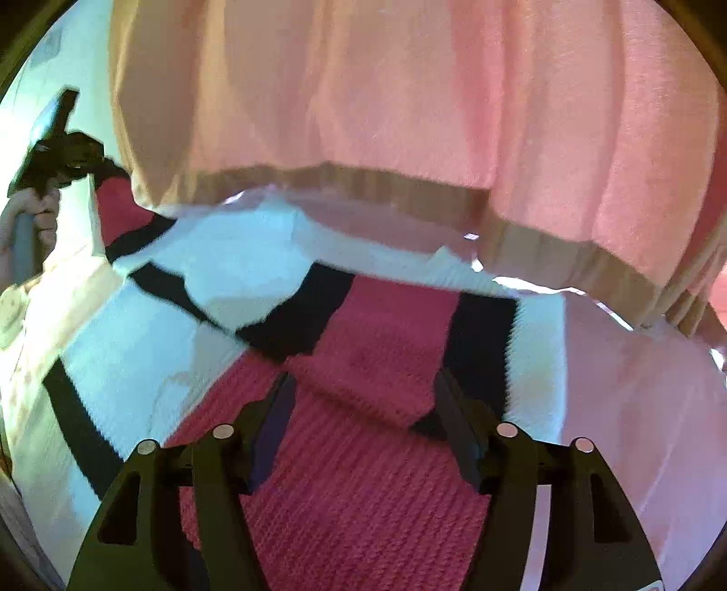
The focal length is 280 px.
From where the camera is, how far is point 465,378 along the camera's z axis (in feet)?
0.66

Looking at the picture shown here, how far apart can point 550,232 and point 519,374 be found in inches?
6.06

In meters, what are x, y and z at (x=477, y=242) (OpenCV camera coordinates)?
(0.145, -0.080, 0.330)

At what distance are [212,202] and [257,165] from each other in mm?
121

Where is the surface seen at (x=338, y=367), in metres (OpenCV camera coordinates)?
(-0.019, 0.047, 0.209)

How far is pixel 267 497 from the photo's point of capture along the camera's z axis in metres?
0.14

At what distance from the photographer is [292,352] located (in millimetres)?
220

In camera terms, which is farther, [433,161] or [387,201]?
[387,201]

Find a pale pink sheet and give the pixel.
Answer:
(636, 409)

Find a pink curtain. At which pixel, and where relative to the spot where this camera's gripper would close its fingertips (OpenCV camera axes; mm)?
[409,113], offset (50, -252, 130)

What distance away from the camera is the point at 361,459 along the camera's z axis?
160 millimetres

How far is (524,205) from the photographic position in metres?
0.23

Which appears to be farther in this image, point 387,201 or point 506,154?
point 387,201

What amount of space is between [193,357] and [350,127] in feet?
1.01

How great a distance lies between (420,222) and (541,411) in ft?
0.92

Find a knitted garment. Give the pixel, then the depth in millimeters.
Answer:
[363, 346], 222 millimeters

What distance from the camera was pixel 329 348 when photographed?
221 millimetres

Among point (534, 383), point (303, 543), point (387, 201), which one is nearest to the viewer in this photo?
point (303, 543)

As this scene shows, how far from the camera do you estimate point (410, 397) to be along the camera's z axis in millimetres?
191

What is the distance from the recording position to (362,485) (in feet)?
0.48
